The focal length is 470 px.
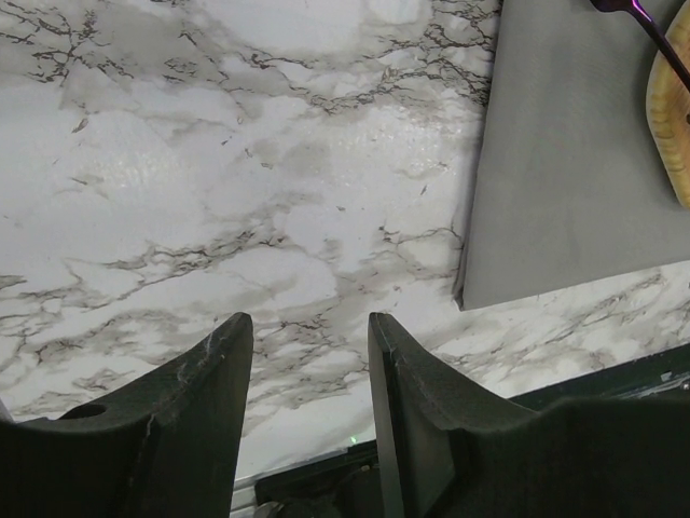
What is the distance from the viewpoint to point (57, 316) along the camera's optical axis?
0.851 ft

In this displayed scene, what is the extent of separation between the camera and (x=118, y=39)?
20.2cm

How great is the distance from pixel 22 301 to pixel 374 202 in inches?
8.15

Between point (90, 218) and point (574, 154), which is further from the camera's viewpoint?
point (574, 154)

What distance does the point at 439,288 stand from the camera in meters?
0.35

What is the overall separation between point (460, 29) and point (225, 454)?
0.24 m

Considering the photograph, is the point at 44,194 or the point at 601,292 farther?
the point at 601,292

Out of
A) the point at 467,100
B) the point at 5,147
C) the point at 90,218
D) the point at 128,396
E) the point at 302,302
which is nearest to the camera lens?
the point at 128,396

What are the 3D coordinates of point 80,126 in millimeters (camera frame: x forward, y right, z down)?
(215, -124, -62)

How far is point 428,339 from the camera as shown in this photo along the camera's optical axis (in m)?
0.38

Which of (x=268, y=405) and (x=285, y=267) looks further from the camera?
(x=268, y=405)

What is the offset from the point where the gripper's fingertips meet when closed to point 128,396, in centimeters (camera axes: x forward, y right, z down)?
(-6.8, -2.8, 0.4)

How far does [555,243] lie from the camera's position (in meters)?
0.35

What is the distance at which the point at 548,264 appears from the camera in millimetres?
352

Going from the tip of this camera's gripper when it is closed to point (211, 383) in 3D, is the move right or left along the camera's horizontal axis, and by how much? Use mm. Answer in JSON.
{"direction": "left", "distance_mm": 18}

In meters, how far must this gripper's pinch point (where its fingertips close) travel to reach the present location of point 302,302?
0.17

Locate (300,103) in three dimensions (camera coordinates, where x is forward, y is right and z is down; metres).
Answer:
(0.244, -0.024, -0.081)

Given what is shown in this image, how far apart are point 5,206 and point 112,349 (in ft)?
0.34

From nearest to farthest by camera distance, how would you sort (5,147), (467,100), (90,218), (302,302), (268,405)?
(5,147), (90,218), (467,100), (302,302), (268,405)

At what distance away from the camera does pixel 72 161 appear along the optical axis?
8.69 inches

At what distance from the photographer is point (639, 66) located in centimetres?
29.3

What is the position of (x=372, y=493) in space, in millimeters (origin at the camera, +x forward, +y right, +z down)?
(402, 24, 204)

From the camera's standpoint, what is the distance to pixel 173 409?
0.07 metres

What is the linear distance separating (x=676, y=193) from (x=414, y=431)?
1.169 feet

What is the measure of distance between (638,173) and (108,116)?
13.70 inches

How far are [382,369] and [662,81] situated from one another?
27.2 centimetres

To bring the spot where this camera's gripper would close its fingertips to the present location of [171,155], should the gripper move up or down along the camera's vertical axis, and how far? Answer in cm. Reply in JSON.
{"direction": "up", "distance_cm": 7.3}
